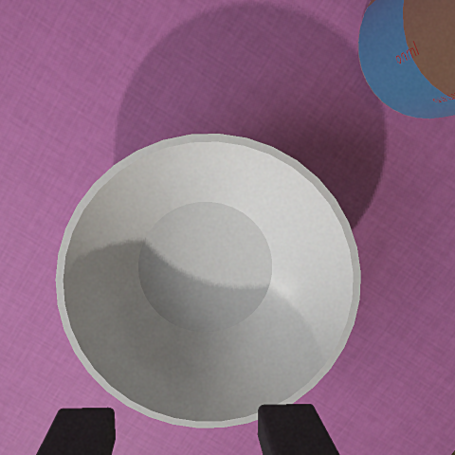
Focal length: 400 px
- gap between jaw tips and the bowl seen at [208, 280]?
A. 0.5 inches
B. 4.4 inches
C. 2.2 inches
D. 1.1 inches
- B. 4.4 inches
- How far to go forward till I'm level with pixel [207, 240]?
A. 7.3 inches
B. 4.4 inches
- B. 4.4 inches
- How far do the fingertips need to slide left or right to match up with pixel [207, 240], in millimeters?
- Right: 11 millimeters.
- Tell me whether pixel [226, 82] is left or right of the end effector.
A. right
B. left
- A. right
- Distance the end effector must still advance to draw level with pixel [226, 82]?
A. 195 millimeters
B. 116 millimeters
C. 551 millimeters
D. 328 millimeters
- B. 116 millimeters
